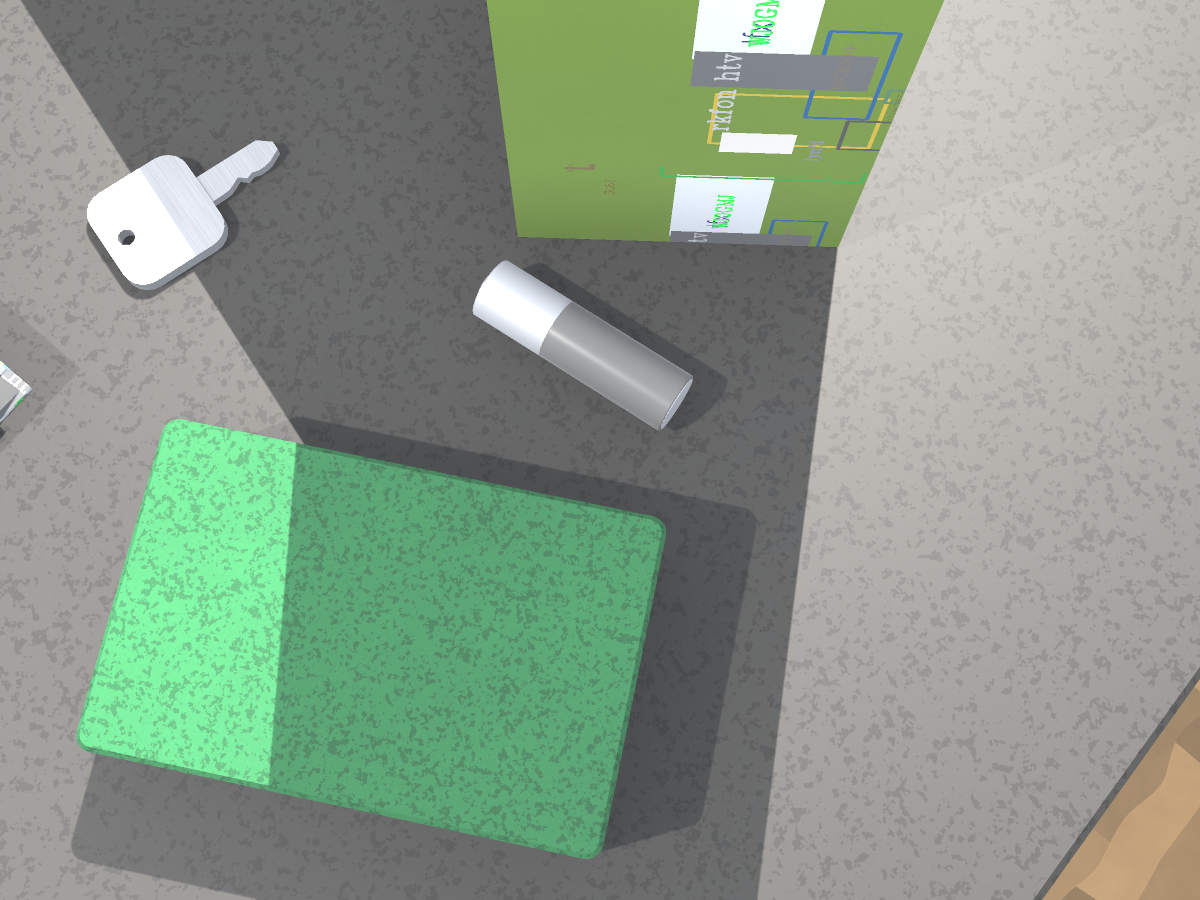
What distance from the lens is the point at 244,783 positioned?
0.975 ft

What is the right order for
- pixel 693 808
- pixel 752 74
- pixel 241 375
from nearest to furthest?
pixel 752 74 → pixel 693 808 → pixel 241 375

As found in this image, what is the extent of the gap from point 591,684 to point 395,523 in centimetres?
5.1

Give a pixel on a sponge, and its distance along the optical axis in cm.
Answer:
(377, 638), 30.3 cm

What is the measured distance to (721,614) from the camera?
0.33 meters

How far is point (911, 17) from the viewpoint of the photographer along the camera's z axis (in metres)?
0.25

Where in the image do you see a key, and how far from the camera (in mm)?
(171,213), 350 mm

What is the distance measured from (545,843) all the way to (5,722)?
123mm

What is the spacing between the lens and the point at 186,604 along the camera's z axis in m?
0.30

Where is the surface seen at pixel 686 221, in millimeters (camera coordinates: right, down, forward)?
(19, -51, 340)

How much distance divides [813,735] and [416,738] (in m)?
0.09

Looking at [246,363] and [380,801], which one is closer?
[380,801]

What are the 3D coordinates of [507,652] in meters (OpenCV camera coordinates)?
(-0.018, 0.040, 0.303)

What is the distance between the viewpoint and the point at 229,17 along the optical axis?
36.6 cm

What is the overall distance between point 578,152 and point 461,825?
135 millimetres

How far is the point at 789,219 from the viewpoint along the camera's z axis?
0.34m

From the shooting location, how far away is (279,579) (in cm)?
30.6

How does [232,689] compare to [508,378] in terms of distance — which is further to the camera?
[508,378]

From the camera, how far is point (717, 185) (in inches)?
12.61
